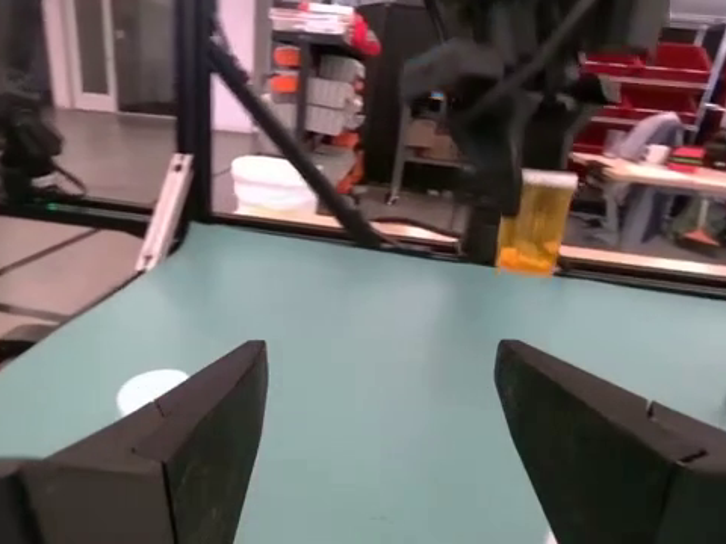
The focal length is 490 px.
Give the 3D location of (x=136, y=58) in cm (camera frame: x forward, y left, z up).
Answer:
(422.0, 201.3, 190.3)

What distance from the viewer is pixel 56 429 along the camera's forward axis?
273mm

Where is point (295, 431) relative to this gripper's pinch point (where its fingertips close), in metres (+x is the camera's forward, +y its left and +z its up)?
(0.194, 0.046, -0.081)

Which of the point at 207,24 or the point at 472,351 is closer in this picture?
the point at 472,351

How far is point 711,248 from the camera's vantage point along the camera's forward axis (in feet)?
11.488

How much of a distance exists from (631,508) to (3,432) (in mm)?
318

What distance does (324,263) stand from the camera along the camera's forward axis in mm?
562

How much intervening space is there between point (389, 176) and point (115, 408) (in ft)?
11.646

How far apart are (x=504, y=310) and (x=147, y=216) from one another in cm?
45.4

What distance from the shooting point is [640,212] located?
2.503m

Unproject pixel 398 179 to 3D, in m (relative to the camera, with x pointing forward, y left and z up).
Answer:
(3.603, -0.252, 0.678)

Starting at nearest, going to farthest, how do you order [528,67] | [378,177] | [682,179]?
[528,67] → [682,179] → [378,177]

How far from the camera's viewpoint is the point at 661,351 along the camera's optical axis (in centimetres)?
46.2

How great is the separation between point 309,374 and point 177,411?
0.299 metres

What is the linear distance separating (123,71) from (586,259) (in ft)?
15.418

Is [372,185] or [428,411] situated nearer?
[428,411]

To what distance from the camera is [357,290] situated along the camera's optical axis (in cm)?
50.6

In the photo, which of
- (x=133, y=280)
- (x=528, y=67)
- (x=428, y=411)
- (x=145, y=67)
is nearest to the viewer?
(x=528, y=67)

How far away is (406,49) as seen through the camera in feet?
11.386

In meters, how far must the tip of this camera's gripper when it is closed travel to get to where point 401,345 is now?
0.313

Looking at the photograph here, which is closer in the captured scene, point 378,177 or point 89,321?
point 89,321

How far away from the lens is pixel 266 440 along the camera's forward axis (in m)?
0.293

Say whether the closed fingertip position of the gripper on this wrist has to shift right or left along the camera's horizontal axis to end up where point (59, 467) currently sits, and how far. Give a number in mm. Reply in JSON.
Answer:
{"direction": "left", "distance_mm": 29}

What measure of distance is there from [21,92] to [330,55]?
223.3cm

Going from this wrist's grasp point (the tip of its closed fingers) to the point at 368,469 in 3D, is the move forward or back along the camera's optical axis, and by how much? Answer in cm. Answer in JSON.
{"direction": "forward", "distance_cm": 17.3}

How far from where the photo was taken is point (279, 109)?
2435mm

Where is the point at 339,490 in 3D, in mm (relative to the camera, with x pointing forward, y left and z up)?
(265, 13, -119)
